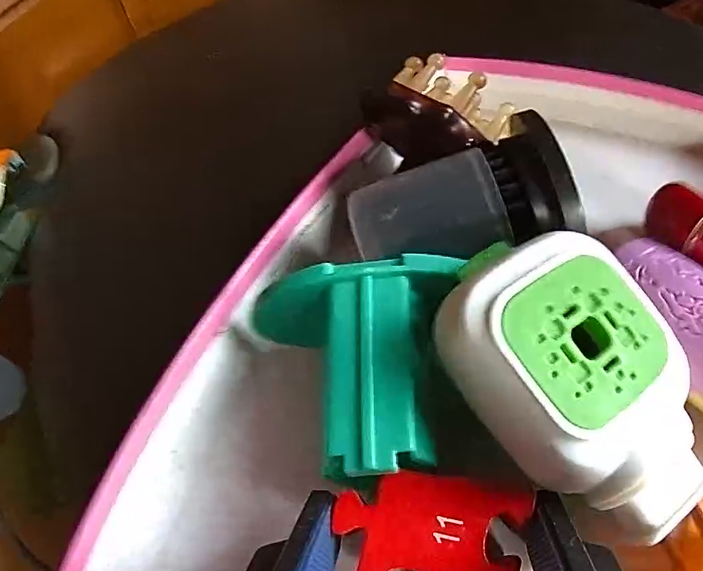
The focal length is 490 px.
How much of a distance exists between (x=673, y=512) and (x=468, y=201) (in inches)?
3.80

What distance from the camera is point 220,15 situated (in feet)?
1.846

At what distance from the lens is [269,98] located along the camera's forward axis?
0.326 metres

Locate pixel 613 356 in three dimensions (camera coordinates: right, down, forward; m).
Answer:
(0.054, 0.014, 0.091)

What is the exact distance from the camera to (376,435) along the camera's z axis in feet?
0.339

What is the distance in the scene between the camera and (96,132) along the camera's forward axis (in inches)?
16.08

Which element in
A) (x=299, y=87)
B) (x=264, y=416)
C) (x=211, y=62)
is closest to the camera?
(x=264, y=416)

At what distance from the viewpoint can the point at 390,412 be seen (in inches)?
4.17

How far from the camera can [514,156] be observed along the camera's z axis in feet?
0.440

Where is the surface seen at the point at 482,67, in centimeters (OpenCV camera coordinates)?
(6.3, -11.6, 23.2)

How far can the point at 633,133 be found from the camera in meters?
0.206

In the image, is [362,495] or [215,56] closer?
[362,495]

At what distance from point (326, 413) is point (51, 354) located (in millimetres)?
190

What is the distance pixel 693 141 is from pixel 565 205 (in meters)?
0.133

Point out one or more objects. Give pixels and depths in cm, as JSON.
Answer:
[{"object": "green spool", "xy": [372, 367], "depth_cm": 11.3}, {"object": "pink box", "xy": [181, 391], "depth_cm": 13.9}]

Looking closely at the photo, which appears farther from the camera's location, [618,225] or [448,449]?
[618,225]

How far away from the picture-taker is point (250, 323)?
0.161 metres

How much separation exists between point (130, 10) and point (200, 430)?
786 millimetres
